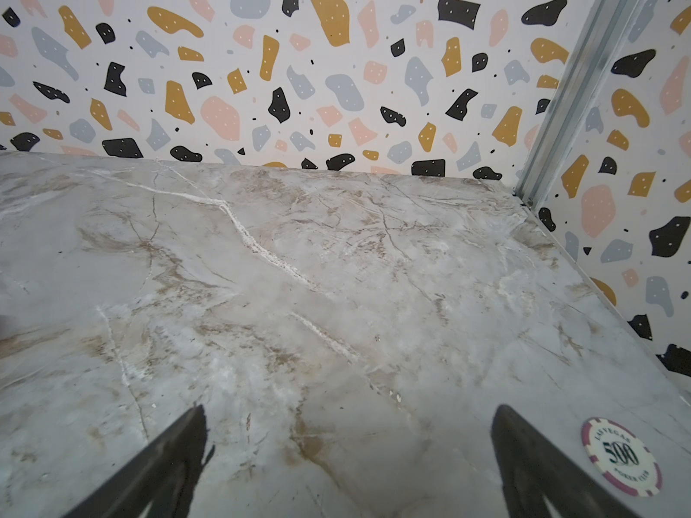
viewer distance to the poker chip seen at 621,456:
0.179 m
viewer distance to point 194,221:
0.342 m
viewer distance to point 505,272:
0.304 m
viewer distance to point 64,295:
0.252 m
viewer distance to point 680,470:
0.176 m
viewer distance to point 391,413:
0.193 m
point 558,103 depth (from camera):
0.409 m
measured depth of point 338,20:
0.370 m
